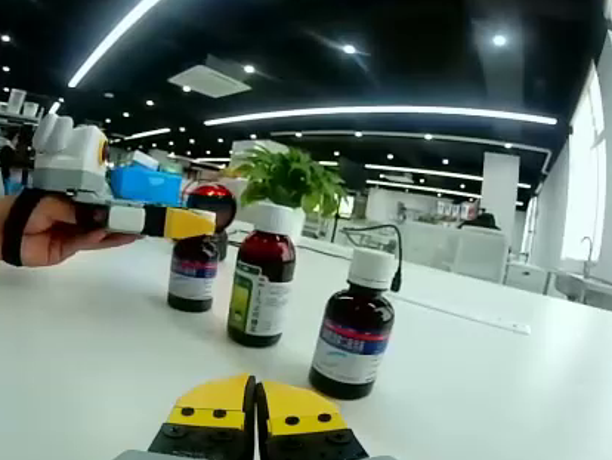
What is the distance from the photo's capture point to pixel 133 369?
0.168 meters

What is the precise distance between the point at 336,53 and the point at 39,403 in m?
3.828

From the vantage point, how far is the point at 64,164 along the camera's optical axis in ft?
0.671

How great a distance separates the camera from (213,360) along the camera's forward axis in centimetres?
21.0

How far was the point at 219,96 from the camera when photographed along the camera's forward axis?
4.686 meters

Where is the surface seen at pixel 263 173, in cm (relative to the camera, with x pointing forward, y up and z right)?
(95.6, 17.5, -12.9)

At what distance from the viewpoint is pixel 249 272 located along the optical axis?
23.8 cm

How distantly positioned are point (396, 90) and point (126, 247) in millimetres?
4098

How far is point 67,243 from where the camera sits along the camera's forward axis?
226mm

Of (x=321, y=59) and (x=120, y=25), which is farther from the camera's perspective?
(x=321, y=59)

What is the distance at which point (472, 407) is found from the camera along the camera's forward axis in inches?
7.32

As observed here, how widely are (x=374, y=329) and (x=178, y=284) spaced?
0.198 meters

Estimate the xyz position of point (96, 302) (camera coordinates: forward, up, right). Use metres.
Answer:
(0.250, -0.073, -0.202)

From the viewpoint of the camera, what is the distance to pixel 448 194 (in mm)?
4955

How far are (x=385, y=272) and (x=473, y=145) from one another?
5523 mm

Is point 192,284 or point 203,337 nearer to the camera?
point 203,337

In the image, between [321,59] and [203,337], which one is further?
[321,59]
